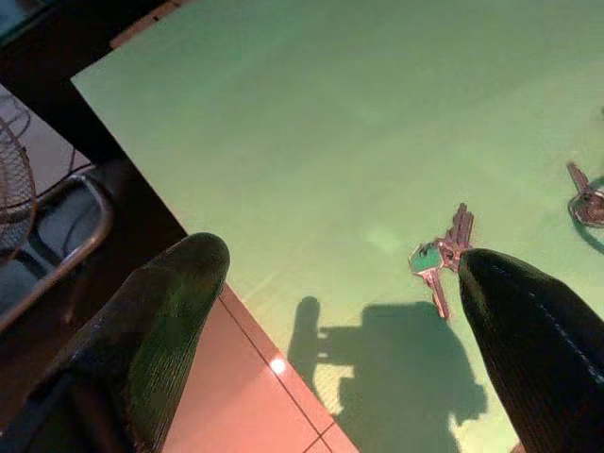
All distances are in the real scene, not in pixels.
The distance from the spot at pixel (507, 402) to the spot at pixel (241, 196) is 249mm.
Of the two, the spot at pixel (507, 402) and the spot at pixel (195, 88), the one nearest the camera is the spot at pixel (507, 402).
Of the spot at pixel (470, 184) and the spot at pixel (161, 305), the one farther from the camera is the spot at pixel (470, 184).
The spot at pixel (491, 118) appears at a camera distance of 284mm.
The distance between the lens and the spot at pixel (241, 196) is 302mm.
